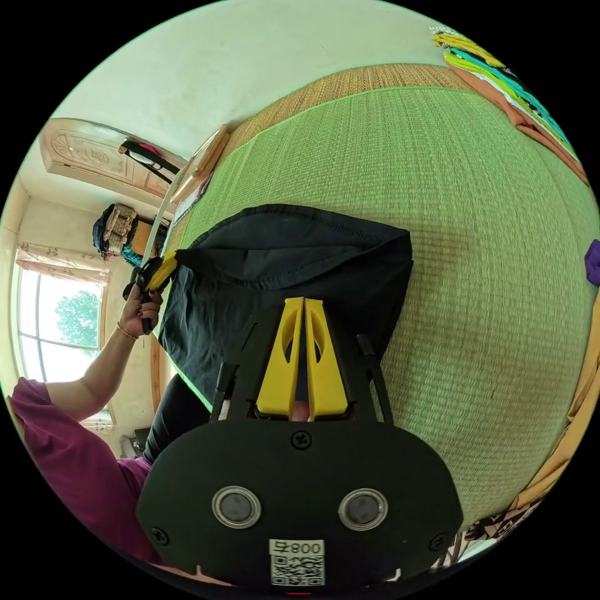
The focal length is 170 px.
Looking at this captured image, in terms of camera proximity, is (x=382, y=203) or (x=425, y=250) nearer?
(x=425, y=250)

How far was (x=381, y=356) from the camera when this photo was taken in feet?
0.492

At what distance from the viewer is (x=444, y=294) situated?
0.435ft

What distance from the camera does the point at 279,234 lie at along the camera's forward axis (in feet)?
0.794

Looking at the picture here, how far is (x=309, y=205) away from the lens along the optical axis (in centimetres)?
23.9

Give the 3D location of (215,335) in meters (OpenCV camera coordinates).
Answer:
(-0.165, 0.061, 0.304)

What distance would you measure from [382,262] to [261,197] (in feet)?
0.932

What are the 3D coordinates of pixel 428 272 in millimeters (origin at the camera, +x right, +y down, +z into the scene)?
(123, -31, 144)

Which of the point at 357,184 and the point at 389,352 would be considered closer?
the point at 389,352

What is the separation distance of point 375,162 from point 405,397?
0.963 ft

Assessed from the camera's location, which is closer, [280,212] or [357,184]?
[357,184]

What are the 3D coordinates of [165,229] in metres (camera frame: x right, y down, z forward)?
(-1.767, -0.957, 1.725)

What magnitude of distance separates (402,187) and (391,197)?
2.1 centimetres

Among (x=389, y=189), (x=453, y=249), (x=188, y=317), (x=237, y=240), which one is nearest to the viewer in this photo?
(x=453, y=249)

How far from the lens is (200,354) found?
0.325 m

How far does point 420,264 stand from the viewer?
14.8 centimetres

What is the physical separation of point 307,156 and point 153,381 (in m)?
3.766

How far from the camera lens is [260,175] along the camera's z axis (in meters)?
0.331

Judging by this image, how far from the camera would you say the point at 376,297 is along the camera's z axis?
158mm

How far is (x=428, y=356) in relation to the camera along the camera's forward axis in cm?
13.3

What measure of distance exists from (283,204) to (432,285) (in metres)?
0.232

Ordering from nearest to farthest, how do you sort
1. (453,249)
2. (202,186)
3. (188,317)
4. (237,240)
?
1. (453,249)
2. (237,240)
3. (188,317)
4. (202,186)

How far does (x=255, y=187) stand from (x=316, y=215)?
0.224 metres
